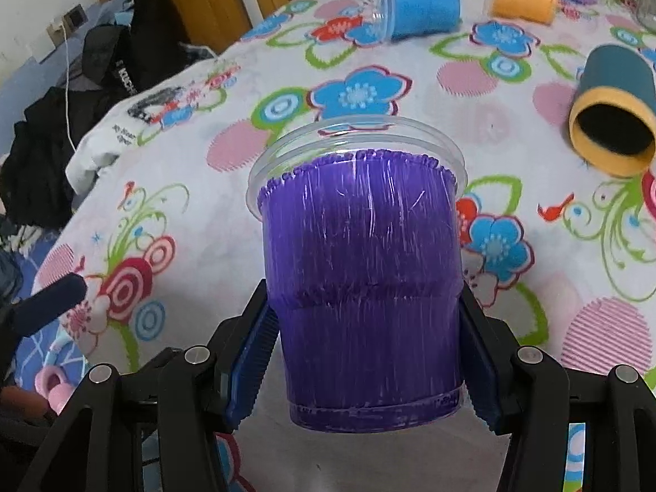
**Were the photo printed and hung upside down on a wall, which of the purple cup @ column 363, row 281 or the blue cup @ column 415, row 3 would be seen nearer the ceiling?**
the purple cup

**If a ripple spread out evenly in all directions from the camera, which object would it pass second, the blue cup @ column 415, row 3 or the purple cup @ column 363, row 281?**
the blue cup

